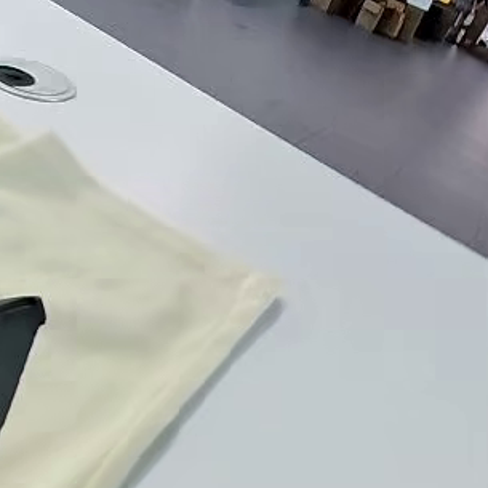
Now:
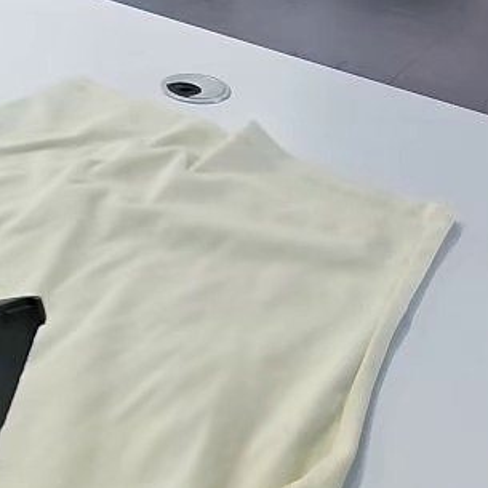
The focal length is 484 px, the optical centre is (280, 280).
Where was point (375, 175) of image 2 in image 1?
[205, 229]
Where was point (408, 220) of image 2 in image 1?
[220, 292]
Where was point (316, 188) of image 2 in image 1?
[121, 231]
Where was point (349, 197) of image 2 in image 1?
[159, 251]
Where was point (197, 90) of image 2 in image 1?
[30, 81]
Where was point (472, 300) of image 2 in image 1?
[255, 411]
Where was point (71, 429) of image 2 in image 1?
out of view
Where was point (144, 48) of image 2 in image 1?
out of view
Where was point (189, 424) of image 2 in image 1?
out of view
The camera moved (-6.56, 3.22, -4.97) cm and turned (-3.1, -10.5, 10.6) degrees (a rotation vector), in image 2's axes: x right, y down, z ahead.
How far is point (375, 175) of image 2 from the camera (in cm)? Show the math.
Match in image 1: (205, 229)
Lens distortion: small
Corrected for the turn = (205, 229) rotated by (3.1, 10.5, -10.6) degrees = (283, 210)
Parallax in x = 283 - 375 = -92 px
Pixels from centre = 283 - 280 = 3 px
Depth = (focal length × move right - pixels from centre × move ahead) / parallax = (484 × (-6.56) - 3 × (-4.97)) / (-92) = (-3175.04 - (-14.91)) / (-92) = -3160.13 / (-92) = 34.3 cm
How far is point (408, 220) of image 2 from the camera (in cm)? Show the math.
Match in image 1: (220, 292)
Lens distortion: small
Corrected for the turn = (220, 292) rotated by (3.1, 10.5, -10.6) degrees = (309, 268)
Parallax in x = 309 - 408 = -99 px
Pixels from centre = 309 - 280 = 29 px
Depth = (focal length × move right - pixels from centre × move ahead) / parallax = (484 × (-6.56) - 29 × (-4.97)) / (-99) = (-3175.04 - (-144.13)) / (-99) = -3030.91 / (-99) = 30.6 cm
